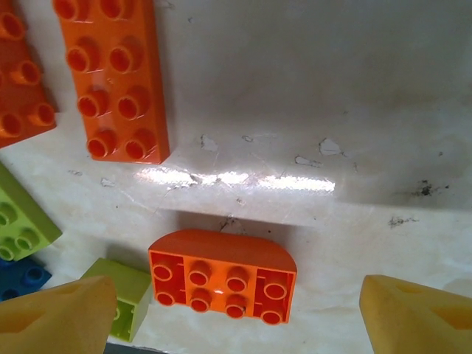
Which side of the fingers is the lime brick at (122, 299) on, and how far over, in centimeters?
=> left by 5.4 centimeters
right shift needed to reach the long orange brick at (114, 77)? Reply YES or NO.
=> NO
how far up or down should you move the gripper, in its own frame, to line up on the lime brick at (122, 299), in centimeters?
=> down by 3.7 centimeters
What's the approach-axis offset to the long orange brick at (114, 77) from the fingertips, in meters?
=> 0.040 meters
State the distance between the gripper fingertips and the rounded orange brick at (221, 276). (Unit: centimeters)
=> 3.1 centimeters
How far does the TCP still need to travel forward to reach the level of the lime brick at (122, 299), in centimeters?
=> 3.0 centimeters
